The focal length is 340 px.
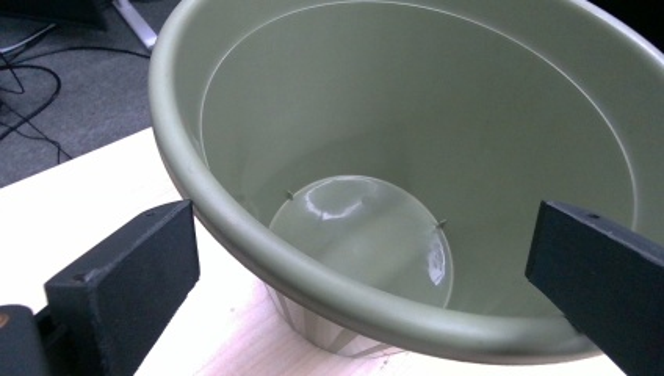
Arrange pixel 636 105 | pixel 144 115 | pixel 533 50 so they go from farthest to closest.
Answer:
1. pixel 144 115
2. pixel 533 50
3. pixel 636 105

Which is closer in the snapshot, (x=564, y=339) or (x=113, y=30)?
(x=564, y=339)

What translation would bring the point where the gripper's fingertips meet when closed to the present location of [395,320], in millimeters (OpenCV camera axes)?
(7, 28, -23)

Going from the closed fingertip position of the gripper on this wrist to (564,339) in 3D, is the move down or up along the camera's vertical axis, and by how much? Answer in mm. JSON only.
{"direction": "down", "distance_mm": 30}

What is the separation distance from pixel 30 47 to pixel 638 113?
6.370ft

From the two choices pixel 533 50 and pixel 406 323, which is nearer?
pixel 406 323

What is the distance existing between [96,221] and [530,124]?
34.2cm

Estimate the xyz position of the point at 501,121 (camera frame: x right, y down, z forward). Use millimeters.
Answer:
(101, -39, 199)

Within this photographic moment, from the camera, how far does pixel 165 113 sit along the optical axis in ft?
0.349

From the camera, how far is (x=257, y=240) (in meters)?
0.087

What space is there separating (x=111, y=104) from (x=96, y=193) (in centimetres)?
118.1

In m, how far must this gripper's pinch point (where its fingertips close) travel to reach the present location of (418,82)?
0.127

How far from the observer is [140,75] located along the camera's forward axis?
4.495 feet

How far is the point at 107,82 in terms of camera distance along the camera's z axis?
1.332m

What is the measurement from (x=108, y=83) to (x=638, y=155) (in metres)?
1.603

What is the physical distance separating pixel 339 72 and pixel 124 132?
1244 millimetres

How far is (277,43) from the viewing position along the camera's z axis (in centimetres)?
18.6

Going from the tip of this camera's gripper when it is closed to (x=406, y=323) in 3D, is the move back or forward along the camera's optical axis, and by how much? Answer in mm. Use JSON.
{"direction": "back", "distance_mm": 22}

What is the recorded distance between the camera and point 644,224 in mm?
136

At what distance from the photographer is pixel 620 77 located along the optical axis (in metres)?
0.167

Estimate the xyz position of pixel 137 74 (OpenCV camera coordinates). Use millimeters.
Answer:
(-790, -462, 1376)

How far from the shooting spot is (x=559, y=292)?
0.078 meters

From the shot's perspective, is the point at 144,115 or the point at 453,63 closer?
the point at 453,63

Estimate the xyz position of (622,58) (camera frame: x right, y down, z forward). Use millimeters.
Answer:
(144, -63, 166)

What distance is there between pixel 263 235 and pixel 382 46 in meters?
0.158

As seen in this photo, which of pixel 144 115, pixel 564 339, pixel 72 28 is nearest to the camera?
pixel 564 339

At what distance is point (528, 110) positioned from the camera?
0.192 metres
